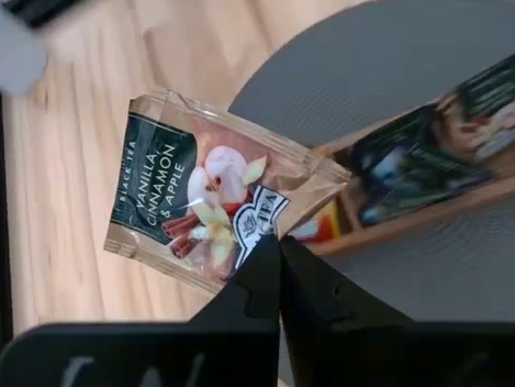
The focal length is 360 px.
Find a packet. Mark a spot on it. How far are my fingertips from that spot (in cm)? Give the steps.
Where the fingertips would meet: pixel (279, 254), depth ≈ 11.0 cm
Packet: pixel (223, 184), depth ≈ 11.4 cm
Forward = object depth - fingertip depth = 11.4 - 11.0 = 0.4 cm
Right of the fingertips ≈ -1.8 cm
Down from the fingertips ≈ -2.2 cm
Straight-line distance = √(forward² + right² + down²) = √(0.4² + (-1.8)² + (-2.2)²) = 2.9 cm
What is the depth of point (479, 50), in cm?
30.1
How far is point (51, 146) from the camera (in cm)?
46.2
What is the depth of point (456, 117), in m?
0.228
